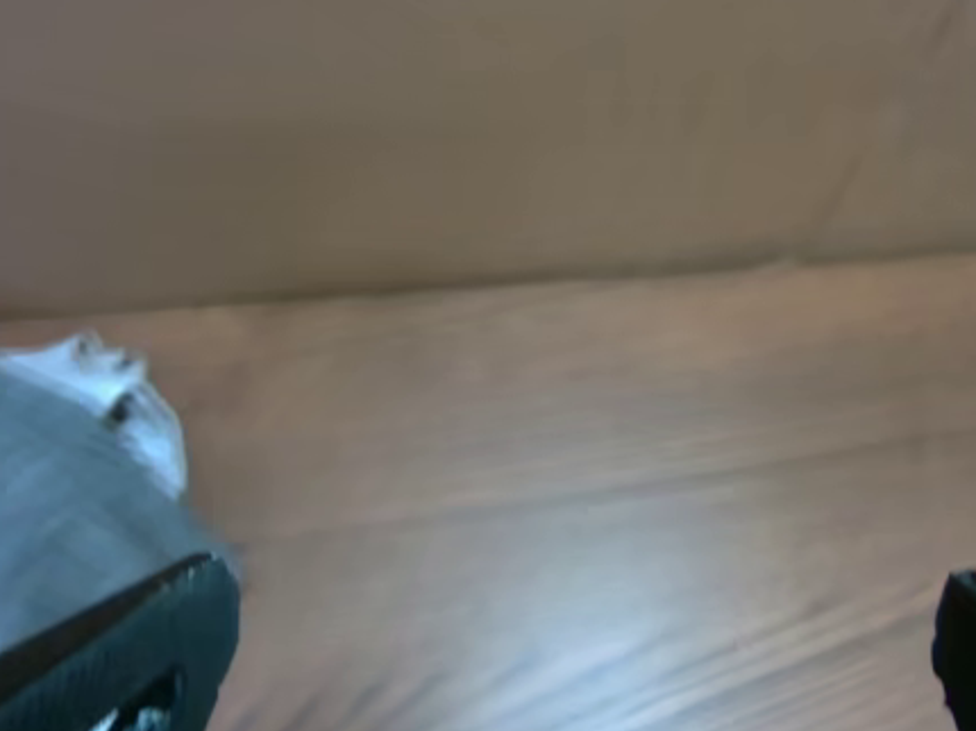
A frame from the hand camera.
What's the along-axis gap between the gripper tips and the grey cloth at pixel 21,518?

16.3 centimeters

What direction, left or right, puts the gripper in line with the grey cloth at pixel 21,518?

Left

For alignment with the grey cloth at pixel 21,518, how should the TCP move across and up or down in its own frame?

Left by 23.2 centimeters, then down by 12.6 centimeters

